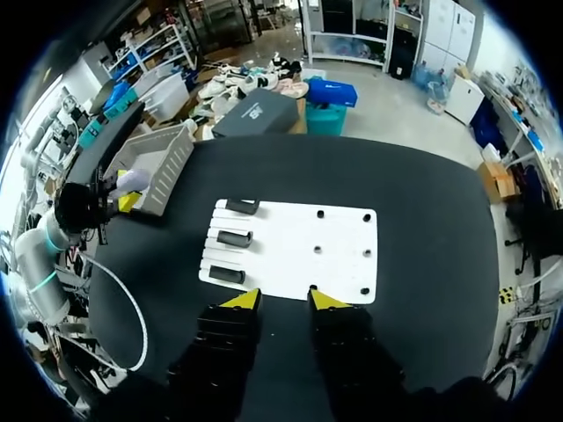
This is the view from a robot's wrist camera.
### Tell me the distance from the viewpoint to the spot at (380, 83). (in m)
1.707 m.

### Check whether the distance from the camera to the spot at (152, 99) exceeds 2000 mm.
No.

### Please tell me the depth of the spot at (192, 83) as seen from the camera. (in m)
2.091 m.

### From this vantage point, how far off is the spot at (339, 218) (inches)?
11.9 in.

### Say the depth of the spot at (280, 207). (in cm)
32.6 cm.

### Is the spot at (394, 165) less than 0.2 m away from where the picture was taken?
No.

